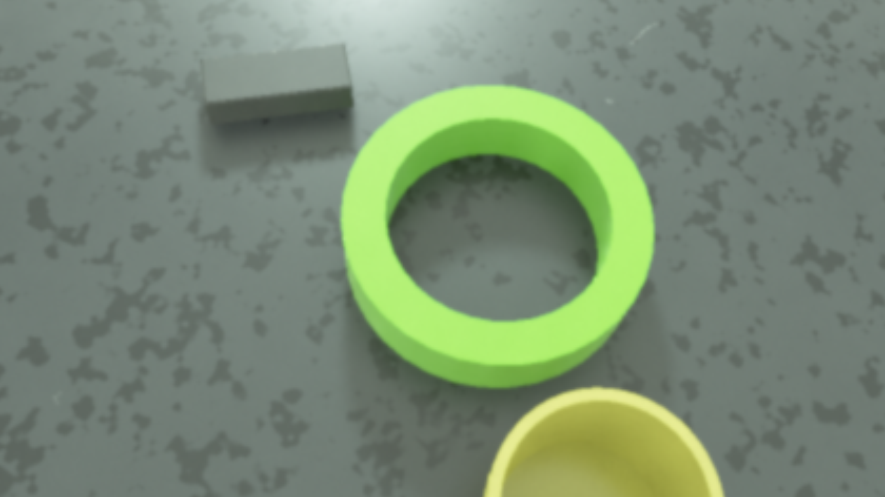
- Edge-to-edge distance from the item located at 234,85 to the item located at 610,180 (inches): 1.0 inches
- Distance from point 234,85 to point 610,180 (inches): 5.4 inches
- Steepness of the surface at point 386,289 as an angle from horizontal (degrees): 0 deg
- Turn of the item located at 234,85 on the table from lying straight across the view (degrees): 11 deg
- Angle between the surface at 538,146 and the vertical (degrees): 0 deg
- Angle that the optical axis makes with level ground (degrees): 65 deg
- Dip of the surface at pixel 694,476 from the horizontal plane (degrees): 88 deg
